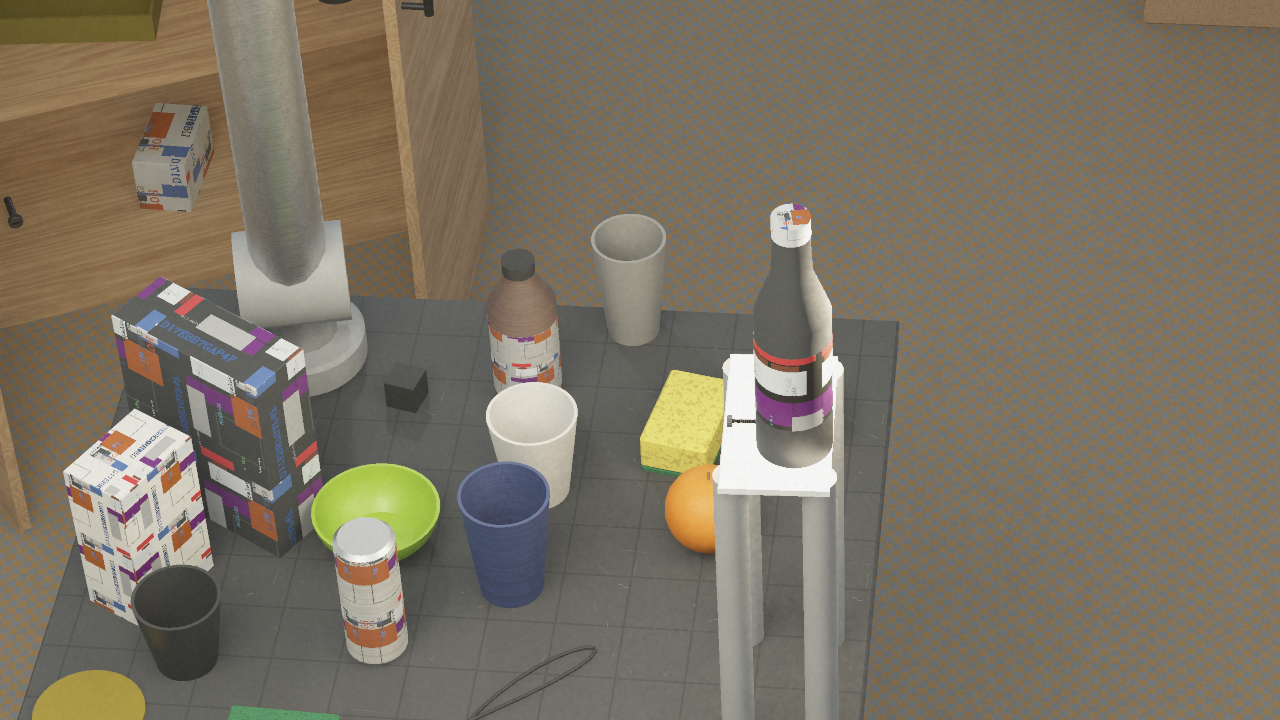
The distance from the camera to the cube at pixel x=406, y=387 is 3.3 m.
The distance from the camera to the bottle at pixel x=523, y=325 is 3.2 m.
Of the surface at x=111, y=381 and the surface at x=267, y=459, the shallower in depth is the surface at x=267, y=459.
